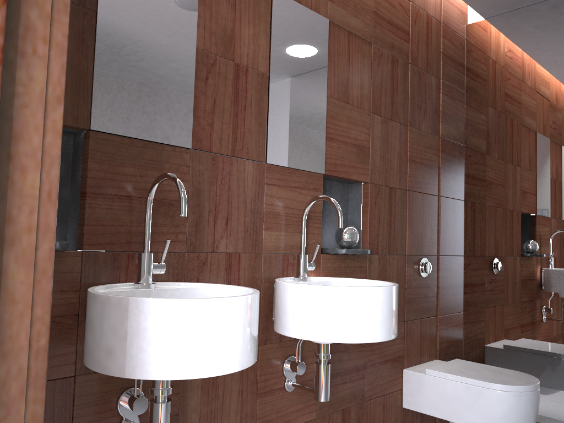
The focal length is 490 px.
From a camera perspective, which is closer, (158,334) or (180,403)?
(158,334)

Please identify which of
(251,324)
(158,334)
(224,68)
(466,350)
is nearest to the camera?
(158,334)

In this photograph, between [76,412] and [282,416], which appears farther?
[282,416]

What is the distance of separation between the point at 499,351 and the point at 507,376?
493 millimetres

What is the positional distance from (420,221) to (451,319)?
617mm

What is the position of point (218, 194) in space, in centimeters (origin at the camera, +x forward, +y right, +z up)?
(158, -21, 5)

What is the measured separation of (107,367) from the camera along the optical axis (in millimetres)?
1030

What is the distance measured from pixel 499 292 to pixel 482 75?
4.03 feet

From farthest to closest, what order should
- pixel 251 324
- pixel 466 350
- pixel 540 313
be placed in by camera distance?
1. pixel 466 350
2. pixel 540 313
3. pixel 251 324

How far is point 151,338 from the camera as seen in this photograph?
3.31 feet

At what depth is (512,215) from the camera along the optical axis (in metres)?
2.62

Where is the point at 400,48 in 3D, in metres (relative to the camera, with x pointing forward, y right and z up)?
(2.38, 0.58, 0.79)

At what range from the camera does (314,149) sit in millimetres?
1908

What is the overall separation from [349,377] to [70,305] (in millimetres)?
1231

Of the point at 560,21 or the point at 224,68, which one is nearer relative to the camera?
the point at 224,68

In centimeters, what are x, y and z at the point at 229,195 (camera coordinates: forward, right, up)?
(161, -17, 5)

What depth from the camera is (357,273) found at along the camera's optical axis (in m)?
2.09

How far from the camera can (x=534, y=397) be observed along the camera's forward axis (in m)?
2.03

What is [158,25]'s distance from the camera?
56.3 inches

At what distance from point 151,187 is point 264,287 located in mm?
586

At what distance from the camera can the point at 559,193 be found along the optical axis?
8.10 ft

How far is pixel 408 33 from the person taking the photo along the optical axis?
8.00 ft

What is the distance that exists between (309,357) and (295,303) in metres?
0.46
